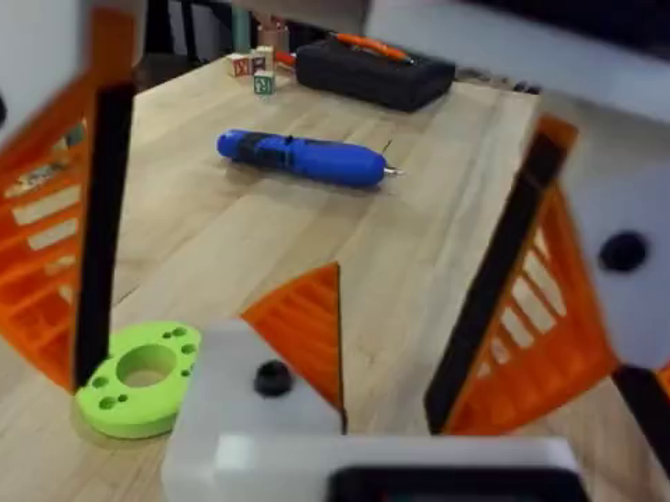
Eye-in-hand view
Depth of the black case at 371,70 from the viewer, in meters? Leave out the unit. 0.803
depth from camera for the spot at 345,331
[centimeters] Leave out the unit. 40.0
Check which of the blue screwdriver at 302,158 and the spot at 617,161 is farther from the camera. blue screwdriver at 302,158
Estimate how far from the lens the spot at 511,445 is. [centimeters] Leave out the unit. 8.6
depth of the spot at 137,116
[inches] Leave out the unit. 29.4
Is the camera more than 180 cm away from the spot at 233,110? no
